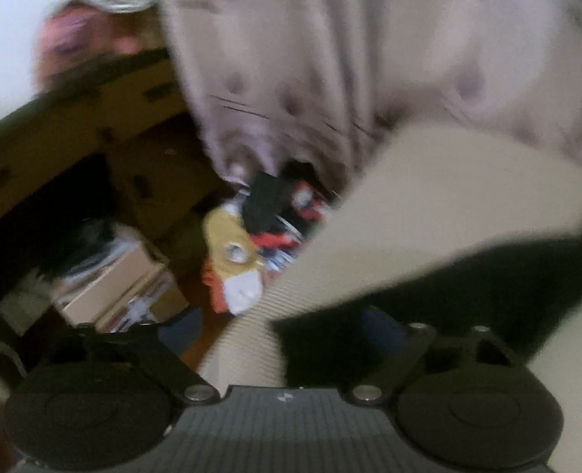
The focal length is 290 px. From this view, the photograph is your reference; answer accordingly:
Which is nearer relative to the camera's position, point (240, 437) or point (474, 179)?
point (240, 437)

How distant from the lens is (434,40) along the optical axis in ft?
1.24

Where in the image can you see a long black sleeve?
[460,281]

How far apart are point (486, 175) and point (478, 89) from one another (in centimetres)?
18.8

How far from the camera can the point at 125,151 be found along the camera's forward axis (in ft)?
1.97

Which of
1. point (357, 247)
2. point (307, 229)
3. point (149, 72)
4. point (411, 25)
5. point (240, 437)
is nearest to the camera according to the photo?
point (240, 437)

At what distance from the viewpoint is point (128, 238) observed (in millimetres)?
696

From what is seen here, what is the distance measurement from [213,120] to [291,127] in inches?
8.09

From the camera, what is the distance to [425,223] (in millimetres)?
338

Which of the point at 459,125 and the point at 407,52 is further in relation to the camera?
the point at 459,125

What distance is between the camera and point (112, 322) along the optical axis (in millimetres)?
623

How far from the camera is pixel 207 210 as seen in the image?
868 mm

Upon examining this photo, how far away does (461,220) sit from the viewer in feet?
1.10

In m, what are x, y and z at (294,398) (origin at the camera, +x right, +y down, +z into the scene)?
(0.001, 0.039, 0.062)

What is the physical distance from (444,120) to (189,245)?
775 millimetres

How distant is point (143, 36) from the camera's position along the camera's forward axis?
20.39 inches

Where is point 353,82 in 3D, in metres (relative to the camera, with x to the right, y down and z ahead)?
(0.120, -0.295, 0.485)

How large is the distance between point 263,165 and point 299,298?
1.987 ft
